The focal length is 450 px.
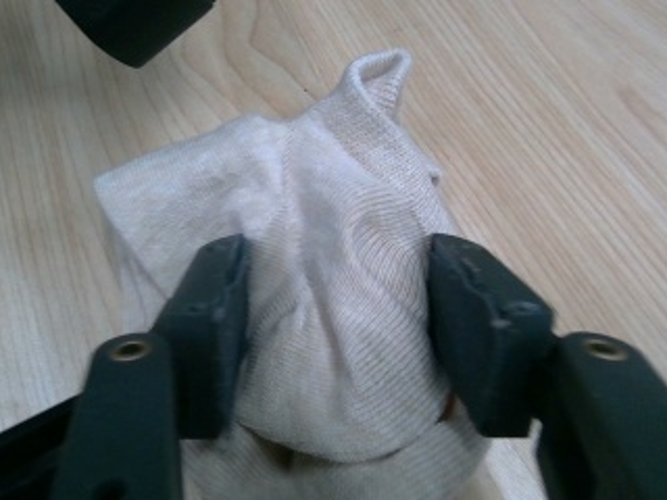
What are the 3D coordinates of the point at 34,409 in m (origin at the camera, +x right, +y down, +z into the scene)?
(-0.070, 0.037, 0.101)

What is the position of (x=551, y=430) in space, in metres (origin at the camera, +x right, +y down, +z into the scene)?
(0.032, 0.026, 0.068)

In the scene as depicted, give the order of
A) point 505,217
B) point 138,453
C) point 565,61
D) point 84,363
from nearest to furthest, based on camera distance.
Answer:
point 138,453, point 84,363, point 505,217, point 565,61

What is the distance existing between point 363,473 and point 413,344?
2.5 cm

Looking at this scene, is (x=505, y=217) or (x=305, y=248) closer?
(x=305, y=248)

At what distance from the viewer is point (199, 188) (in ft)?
0.33

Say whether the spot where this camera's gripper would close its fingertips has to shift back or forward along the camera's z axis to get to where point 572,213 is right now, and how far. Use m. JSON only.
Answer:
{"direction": "forward", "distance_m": 0.020}

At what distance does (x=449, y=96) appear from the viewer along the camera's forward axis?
0.15m

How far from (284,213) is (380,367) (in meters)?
0.04

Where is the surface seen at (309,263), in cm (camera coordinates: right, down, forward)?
(-0.5, 0.3, 9.3)

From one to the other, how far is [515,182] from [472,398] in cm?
8.2

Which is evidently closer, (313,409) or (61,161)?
(313,409)

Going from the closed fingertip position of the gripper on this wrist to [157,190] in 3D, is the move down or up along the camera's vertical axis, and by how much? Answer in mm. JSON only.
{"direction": "up", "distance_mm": 20}

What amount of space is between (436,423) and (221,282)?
4.7 cm

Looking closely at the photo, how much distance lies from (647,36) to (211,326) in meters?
0.19

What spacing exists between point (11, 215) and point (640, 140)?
191 millimetres

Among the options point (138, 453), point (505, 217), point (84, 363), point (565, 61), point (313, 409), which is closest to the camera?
point (138, 453)

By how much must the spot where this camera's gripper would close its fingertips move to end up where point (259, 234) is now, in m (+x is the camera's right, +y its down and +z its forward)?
(-0.016, -0.010, -0.017)

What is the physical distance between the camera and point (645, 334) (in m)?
0.12

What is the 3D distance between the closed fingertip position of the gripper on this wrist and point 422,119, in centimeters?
6.5

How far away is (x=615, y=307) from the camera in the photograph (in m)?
0.12

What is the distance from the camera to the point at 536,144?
14.4 cm

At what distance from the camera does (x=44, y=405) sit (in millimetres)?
102

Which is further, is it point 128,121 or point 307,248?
point 128,121

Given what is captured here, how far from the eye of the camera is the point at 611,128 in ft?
0.49

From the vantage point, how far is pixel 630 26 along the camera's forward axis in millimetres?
173

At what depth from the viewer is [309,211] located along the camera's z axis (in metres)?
0.10
